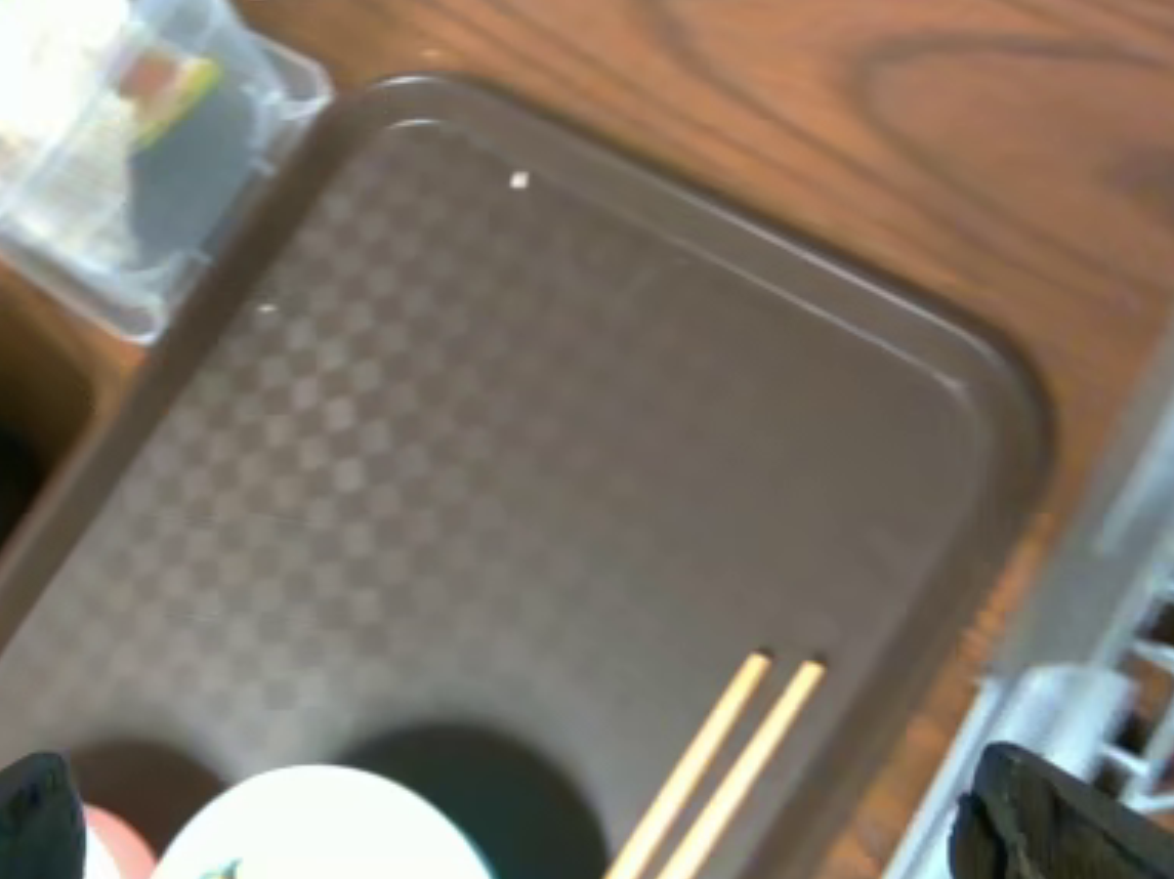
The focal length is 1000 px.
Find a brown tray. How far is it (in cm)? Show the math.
Position in the image: (545, 447)
Endpoints: (124, 406), (826, 843)
Span in the image = sqrt((826 - 124)^2 + (843 - 406)^2) = 827 px
Real span ≈ 30.3 cm
Depth = focal length * real span / span in the image = 1000 * 30.3 / 827 = 36.6 cm
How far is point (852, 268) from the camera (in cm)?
34.3
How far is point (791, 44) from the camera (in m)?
0.38
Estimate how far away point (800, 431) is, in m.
0.34
